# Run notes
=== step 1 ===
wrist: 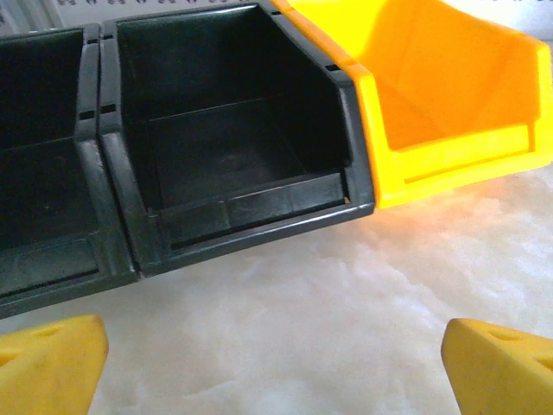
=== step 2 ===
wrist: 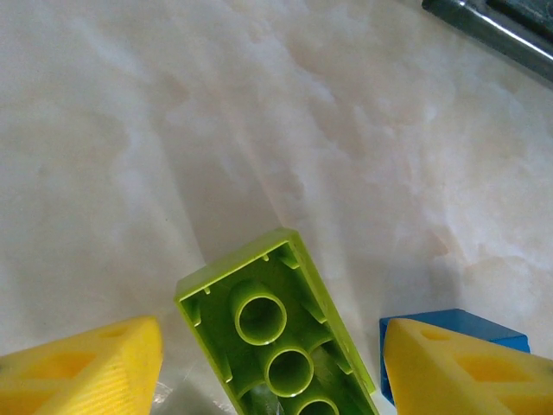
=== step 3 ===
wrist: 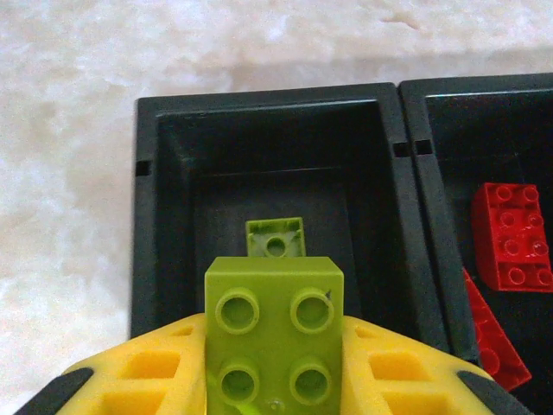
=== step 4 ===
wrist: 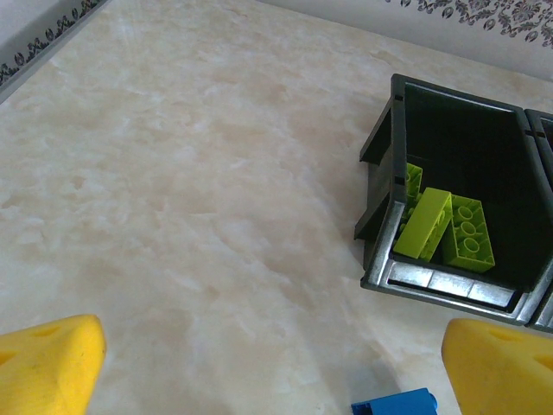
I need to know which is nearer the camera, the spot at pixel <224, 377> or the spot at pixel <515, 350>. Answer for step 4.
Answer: the spot at pixel <515, 350>
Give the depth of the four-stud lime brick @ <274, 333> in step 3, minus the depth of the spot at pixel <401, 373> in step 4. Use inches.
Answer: -6.3 inches
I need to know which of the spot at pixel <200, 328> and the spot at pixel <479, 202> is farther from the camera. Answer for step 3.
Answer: the spot at pixel <479, 202>
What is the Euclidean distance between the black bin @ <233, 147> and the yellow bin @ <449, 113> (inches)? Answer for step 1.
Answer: approx. 6.6 inches
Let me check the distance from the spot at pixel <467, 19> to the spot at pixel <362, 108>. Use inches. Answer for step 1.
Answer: approx. 5.2 inches
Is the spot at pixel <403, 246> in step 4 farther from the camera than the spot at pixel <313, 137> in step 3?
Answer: yes
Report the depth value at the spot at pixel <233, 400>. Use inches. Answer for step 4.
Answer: approx. 8.3 inches
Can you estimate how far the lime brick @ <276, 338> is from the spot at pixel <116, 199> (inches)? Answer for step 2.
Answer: approx. 2.8 inches
